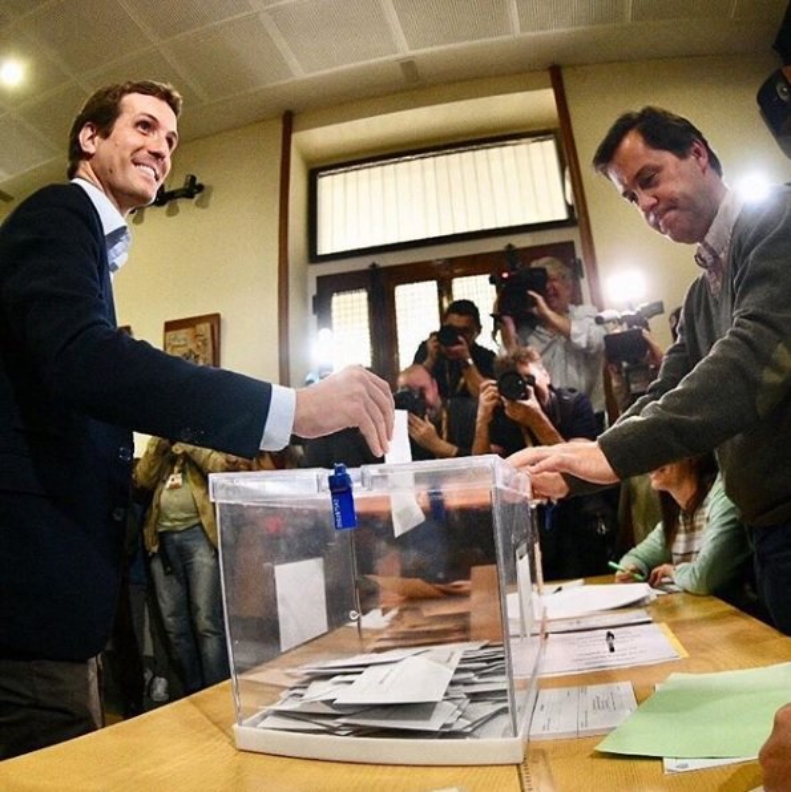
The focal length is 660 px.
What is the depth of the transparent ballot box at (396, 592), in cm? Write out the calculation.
Edges: (224, 615), (544, 615)
Real span ≈ 29.4 cm
Span in the image = 544 − 224 = 320 px
Distance from the camera = focal length × real span ÷ span in the image = 660 × 29.4 ÷ 320 = 60.6 cm
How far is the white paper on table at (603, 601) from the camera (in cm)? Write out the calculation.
Edges: (543, 605), (653, 590)
Real span ≈ 20.4 cm
Span in the image = √((653 − 543)² + (605 − 590)²) = 111 px
Distance from the camera = focal length × real span ÷ span in the image = 660 × 20.4 ÷ 111 = 121.3 cm
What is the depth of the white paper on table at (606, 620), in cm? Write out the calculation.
Edges: (546, 627), (649, 614)
Real span ≈ 16.7 cm
Span in the image = √((649 − 546)² + (627 − 614)²) = 104 px
Distance from the camera = focal length × real span ÷ span in the image = 660 × 16.7 ÷ 104 = 106.0 cm
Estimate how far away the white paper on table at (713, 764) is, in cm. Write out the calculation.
Edges: (662, 763), (752, 761)
Real span ≈ 5.8 cm
Span in the image = √((752 − 662)² + (763 − 761)²) = 90 px
Distance from the camera = focal length × real span ÷ span in the image = 660 × 5.8 ÷ 90 = 42.5 cm
